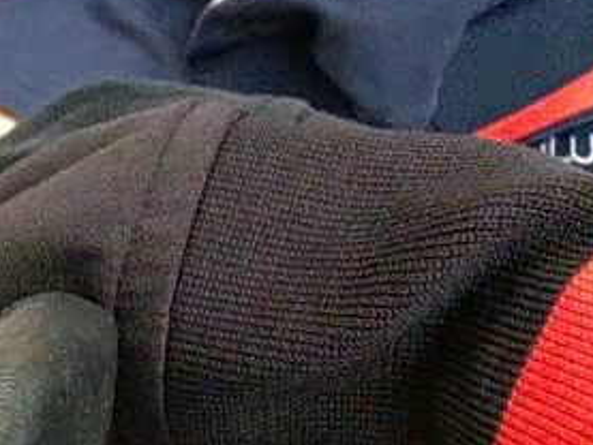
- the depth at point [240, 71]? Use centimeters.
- 24 cm.
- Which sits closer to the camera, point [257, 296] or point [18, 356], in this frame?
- Point [18, 356].
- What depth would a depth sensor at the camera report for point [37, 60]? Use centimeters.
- 27 cm.
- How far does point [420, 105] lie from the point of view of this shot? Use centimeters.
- 22 cm.
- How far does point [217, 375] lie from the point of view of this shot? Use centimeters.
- 10 cm.
